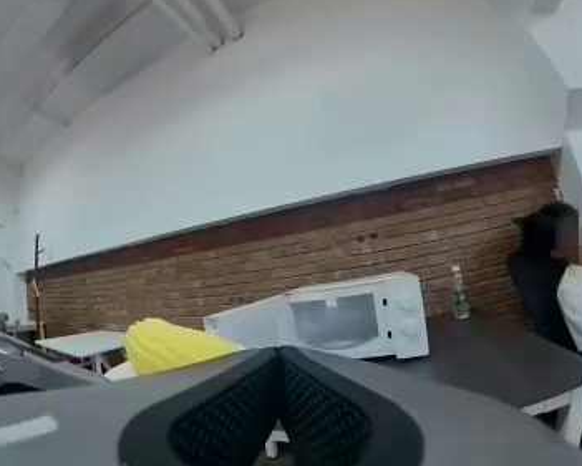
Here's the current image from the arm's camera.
Is the distance from the camera to the spot at pixel (325, 199) smaller than the distance from the camera to the spot at pixel (100, 211)? Reply YES or NO.
YES
Tell me the distance from the viewpoint to the spot at pixel (246, 7).
approx. 1.54 meters
Give the 3D distance separating the spot at pixel (239, 231) and the spot at pixel (100, 211).
approx. 1.33 meters
The spot at pixel (92, 304): less than 3 meters from camera? Reply YES or NO.
YES
Report the depth value at the spot at pixel (246, 239).
approx. 1.46 meters
